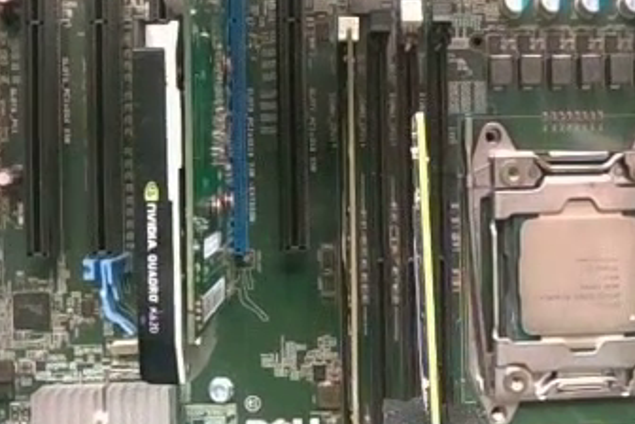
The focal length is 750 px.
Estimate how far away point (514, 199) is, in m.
0.249
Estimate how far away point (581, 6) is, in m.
0.254
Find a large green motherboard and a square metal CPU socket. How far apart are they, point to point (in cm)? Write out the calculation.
Large green motherboard: pixel (567, 76), depth ≈ 25.1 cm
Square metal CPU socket: pixel (584, 284), depth ≈ 25.0 cm
Gap in the image plane ≈ 7.0 cm
Depth gap = 25.1 - 25.0 = 0.1 cm
Straight-line distance = sqrt(gap in the image plane^2 + depth gap^2) = sqrt(7.0^2 + 0.1^2) = 7.0 cm
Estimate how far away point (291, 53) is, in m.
0.243
